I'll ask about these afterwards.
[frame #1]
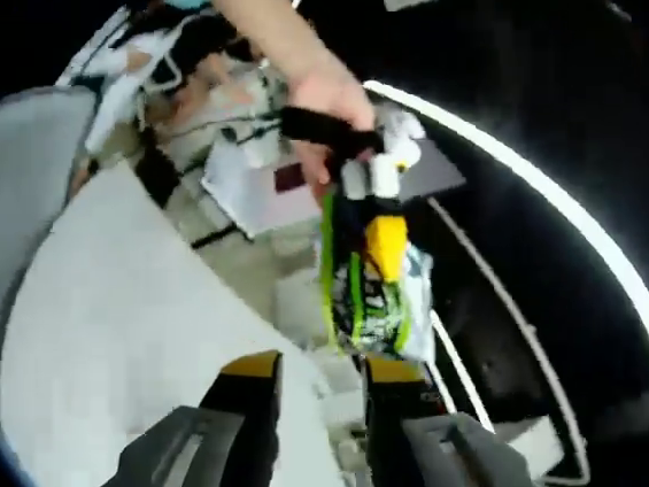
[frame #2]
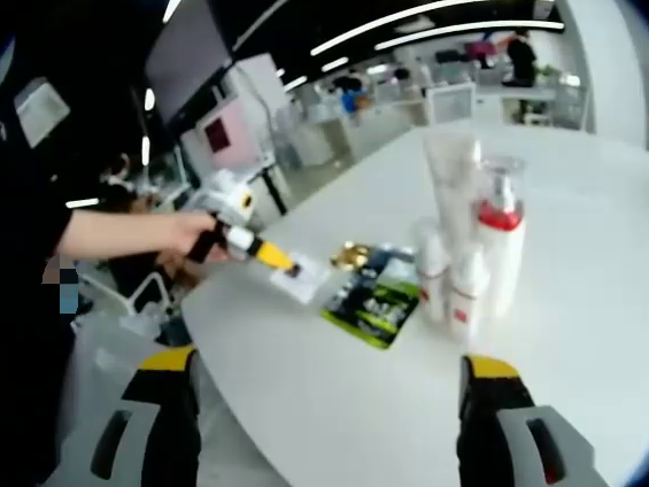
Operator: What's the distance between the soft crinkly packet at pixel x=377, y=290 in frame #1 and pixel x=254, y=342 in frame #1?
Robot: Taking depth into account, the soft crinkly packet at pixel x=377, y=290 in frame #1 and pixel x=254, y=342 in frame #1 are 0.676 metres apart.
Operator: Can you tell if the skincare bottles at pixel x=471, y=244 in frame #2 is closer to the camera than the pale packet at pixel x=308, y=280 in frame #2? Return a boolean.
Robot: true
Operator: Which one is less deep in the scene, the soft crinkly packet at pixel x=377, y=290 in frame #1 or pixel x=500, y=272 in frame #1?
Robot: Looking at the soft crinkly packet at pixel x=377, y=290 in frame #1 and pixel x=500, y=272 in frame #1, what sits nearer the lens is the soft crinkly packet at pixel x=377, y=290 in frame #1.
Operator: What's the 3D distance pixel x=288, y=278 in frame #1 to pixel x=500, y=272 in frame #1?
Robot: The Euclidean distance from pixel x=288, y=278 in frame #1 to pixel x=500, y=272 in frame #1 measures 2.783 metres.
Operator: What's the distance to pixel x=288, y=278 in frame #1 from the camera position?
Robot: Pixel x=288, y=278 in frame #1 lies at roughly 3.220 metres from the camera.
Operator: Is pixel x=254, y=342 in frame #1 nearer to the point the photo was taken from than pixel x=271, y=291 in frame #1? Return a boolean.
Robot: true
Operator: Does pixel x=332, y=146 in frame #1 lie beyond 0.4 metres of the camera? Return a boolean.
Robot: false
